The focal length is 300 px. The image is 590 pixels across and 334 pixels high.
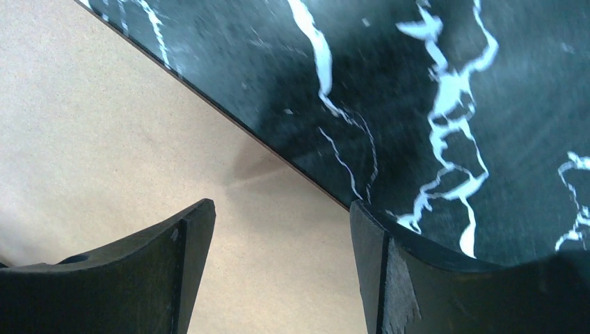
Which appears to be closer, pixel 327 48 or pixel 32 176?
pixel 327 48

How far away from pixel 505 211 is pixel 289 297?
143 millimetres

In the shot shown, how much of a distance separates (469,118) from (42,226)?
0.981ft

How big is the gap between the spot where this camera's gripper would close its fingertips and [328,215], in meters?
0.03

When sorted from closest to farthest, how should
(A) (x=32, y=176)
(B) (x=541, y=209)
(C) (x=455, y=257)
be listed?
1. (C) (x=455, y=257)
2. (B) (x=541, y=209)
3. (A) (x=32, y=176)

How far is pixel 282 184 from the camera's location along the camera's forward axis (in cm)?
15.4

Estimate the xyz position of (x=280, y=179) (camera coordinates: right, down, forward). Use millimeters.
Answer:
(-7, 5, 152)

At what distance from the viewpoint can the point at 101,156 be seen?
173 millimetres

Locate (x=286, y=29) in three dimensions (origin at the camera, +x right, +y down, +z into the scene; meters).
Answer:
(-0.003, -0.052, 0.112)

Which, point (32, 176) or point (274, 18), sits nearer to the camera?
point (274, 18)

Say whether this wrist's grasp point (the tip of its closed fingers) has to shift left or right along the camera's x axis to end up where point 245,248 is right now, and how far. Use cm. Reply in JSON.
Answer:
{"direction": "left", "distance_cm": 2.3}

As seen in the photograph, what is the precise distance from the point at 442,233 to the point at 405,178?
3.8cm

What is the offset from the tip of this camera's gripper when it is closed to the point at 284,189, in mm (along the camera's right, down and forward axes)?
(2, -8, 6)

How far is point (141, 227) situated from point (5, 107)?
0.10 metres

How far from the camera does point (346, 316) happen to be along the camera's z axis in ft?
0.68

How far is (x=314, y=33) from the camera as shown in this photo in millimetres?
110

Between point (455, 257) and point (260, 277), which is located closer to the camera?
point (455, 257)

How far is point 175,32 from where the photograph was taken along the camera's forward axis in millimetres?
122

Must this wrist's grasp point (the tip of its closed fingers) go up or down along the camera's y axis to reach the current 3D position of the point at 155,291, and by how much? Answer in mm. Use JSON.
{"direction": "down", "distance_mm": 17}

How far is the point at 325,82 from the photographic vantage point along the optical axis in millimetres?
119

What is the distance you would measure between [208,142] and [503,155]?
130mm

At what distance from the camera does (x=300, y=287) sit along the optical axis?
20.0cm

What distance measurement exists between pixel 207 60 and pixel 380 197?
9.9 cm

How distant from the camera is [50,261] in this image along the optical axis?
0.875 feet

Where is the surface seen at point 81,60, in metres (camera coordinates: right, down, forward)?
(-0.100, -0.051, 0.140)

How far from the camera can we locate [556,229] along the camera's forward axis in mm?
133

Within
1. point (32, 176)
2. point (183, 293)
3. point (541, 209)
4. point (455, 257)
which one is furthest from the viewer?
point (32, 176)
